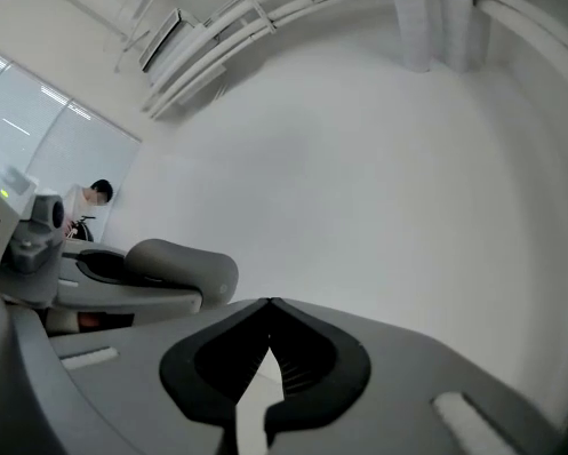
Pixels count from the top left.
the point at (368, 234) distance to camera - 48.6 centimeters
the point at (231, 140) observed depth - 99.4 centimeters
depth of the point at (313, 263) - 54.2 centimeters
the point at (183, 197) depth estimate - 110.1 centimeters
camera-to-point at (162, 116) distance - 178.4 centimeters
